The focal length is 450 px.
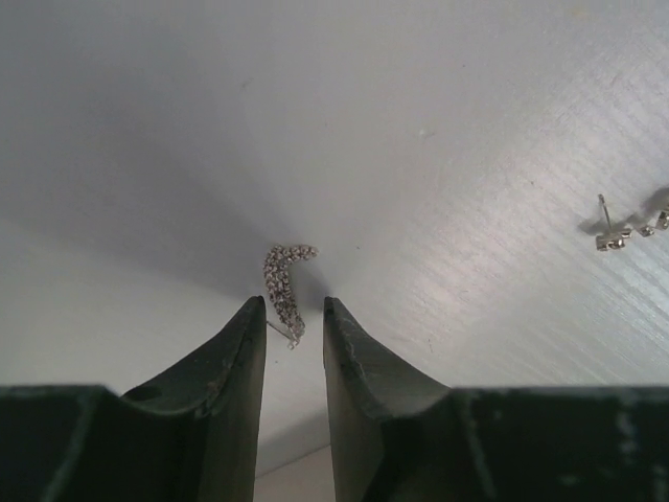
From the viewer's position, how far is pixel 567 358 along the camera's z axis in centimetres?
16.0

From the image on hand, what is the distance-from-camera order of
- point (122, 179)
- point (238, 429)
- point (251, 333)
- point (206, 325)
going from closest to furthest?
point (238, 429)
point (251, 333)
point (122, 179)
point (206, 325)

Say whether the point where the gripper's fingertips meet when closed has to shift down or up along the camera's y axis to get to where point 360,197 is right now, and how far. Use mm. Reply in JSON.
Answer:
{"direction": "up", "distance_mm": 34}

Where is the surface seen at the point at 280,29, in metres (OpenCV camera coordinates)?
(-0.014, -0.055, 0.111)

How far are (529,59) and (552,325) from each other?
0.086 m

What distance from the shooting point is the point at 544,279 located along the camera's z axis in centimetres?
14.5

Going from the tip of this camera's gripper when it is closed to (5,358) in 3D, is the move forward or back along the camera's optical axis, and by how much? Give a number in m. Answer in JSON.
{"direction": "forward", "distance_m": 0.027}

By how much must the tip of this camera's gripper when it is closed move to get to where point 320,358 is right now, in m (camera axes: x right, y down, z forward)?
(0.008, 0.021, 0.017)

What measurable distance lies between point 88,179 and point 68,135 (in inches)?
0.55

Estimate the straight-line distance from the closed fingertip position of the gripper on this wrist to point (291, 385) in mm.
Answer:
42

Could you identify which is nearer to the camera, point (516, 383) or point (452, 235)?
point (452, 235)

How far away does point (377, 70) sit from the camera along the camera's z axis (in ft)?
0.377

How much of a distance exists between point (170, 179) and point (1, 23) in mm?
58

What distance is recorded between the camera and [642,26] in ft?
0.357

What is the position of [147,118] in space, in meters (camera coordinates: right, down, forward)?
(-0.053, -0.037, 0.123)

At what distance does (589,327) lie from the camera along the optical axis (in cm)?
15.3

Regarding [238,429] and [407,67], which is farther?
[407,67]

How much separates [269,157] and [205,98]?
0.077 ft

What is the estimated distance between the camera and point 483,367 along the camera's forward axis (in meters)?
0.165

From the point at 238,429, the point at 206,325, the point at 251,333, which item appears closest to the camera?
the point at 238,429

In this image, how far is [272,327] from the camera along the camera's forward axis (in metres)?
0.160

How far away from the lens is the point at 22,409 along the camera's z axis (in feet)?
0.102

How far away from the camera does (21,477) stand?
28mm

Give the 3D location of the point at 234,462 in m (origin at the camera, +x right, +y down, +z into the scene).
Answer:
(-0.017, 0.036, 0.075)

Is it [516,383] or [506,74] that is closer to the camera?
[506,74]

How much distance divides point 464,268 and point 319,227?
0.155 ft

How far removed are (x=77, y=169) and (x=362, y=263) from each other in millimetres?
93
